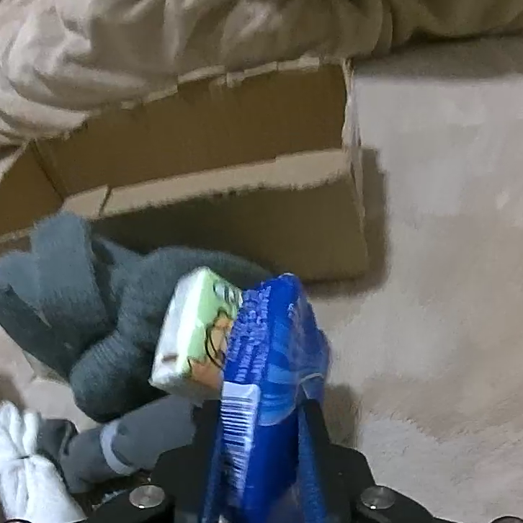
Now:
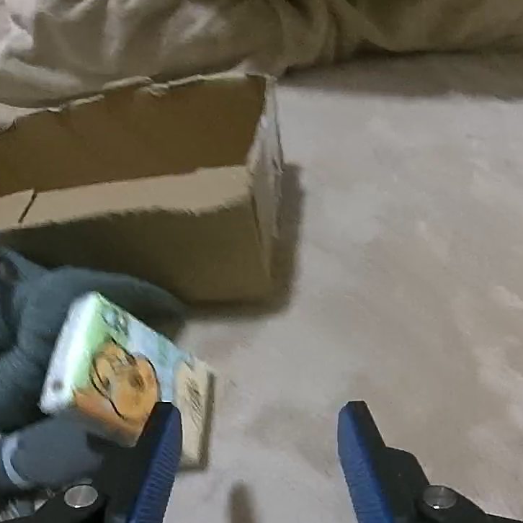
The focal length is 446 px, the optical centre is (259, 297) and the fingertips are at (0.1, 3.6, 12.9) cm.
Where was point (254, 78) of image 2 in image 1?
[329, 65]
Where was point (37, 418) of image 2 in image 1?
[141, 400]
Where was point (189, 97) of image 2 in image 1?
[266, 86]
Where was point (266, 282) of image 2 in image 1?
[363, 256]
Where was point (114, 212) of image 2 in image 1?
[215, 192]
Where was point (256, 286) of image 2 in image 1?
[352, 262]
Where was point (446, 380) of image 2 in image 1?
out of view
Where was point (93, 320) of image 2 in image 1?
[203, 294]
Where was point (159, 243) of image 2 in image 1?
[257, 222]
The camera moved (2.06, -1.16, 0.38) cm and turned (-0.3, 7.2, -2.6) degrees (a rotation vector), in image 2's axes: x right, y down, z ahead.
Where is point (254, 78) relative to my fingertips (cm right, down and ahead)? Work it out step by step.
Same point in image 1: (329, 65)
Lens distortion: too large to triangulate
Depth by eye: about 24.0 cm
Right of the camera: about -0.3 cm
Down from the camera: about -12.9 cm
Offset = (right, down, depth) - fingertips = (-0.3, -12.9, 24.0) - (0.1, 3.6, 12.9) = (-0.4, -16.5, 11.1) cm
Between the fingers? no
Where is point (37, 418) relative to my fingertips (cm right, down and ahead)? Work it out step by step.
Same point in image 1: (141, 400)
Lens distortion: too large to triangulate
Depth by eye: about 17.8 cm
Right of the camera: about -10.0 cm
Down from the camera: about 5.4 cm
Offset = (right, down, depth) - fingertips = (-10.0, 5.4, 17.8) - (0.1, 3.6, 12.9) = (-10.1, 1.8, 4.9) cm
Between the fingers? no
